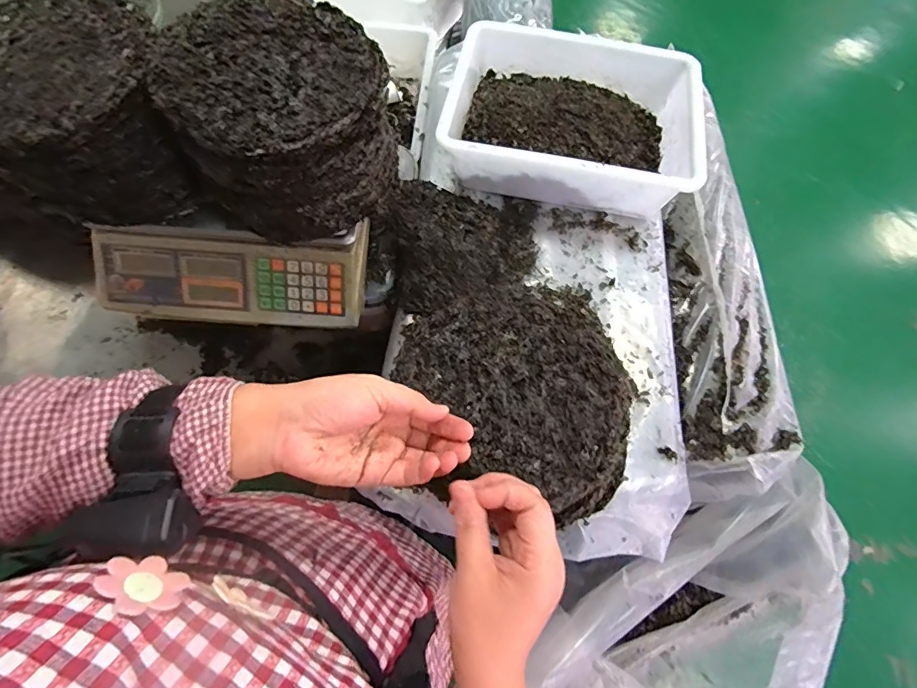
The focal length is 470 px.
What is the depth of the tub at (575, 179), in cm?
72.0
